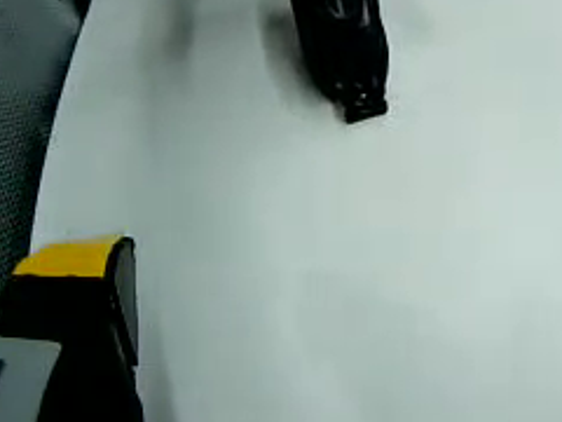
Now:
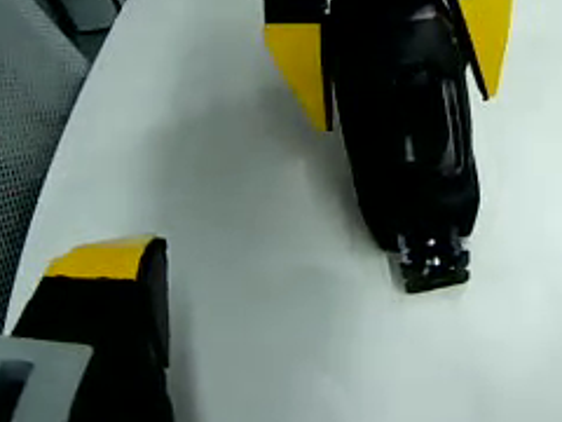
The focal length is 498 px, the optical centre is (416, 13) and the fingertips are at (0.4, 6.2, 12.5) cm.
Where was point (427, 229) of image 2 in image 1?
[356, 75]
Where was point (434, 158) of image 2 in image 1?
[356, 17]
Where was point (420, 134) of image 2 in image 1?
out of view
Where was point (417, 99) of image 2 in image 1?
out of view
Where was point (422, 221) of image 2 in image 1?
[352, 70]
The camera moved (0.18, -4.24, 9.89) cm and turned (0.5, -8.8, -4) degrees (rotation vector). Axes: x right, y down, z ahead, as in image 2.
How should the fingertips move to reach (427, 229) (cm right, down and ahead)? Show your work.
In image 1: (356, 75)
Lens distortion: too large to triangulate
Depth by eye ≈ 16.3 cm
Right of the camera ≈ 0.4 cm
Down from the camera ≈ 7.6 cm
From the fingertips = (right, down, depth) - fingertips = (0.4, 7.6, 16.3) - (0.4, 6.2, 12.5) = (0.0, 1.4, 3.8) cm
Is that point where the fingertips would close? no
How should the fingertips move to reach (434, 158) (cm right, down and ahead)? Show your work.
In image 1: (356, 17)
Lens distortion: small
With the camera's turn undone = (356, 17) rotated by (-0.5, 8.8, 4) degrees = (432, 20)
Disparity in y = 20 - 158 = -138 px
Pixels from centre = 20 - 13 = 7 px
Depth = (focal length · move down - pixels from centre · move ahead) / disparity = (498 · (-4.24) - 7 · 9.89) / (-138) = (-2111.52 - 69.23) / (-138) = -2180.75 / (-138) = 15.8 cm
Right of the camera = (x - centre x) · depth / focal length = (434 - 416) · 15.8 / 498 = 0.6 cm
Down from the camera = (y - centre y) · depth / focal length = (158 - 13) · 15.8 / 498 = 4.6 cm
From the fingertips = (right, down, depth) - fingertips = (0.6, 4.6, 15.8) - (0.4, 6.2, 12.5) = (0.2, -1.6, 3.3) cm
Is that point where the fingertips would close? no
